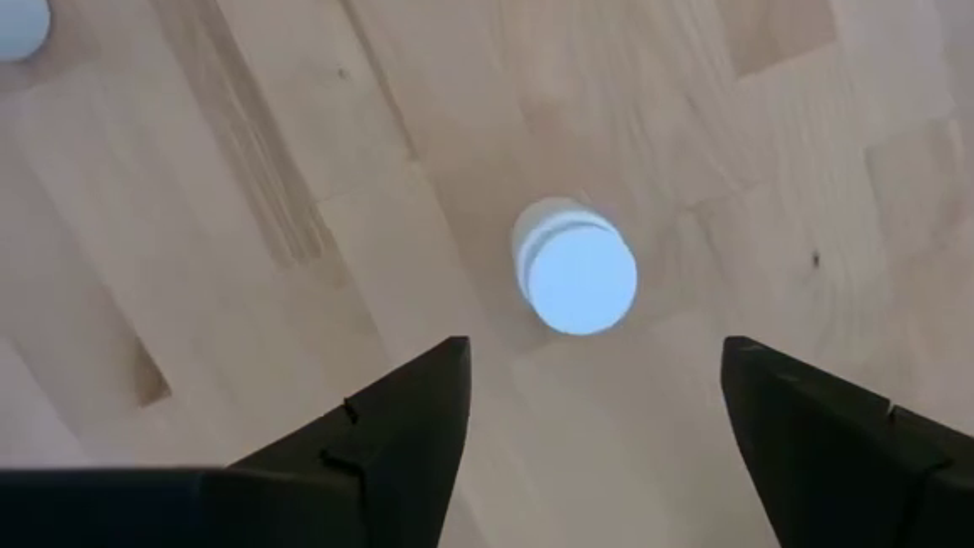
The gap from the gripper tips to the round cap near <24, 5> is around 9.6 in.
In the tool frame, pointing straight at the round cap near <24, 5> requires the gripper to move up.
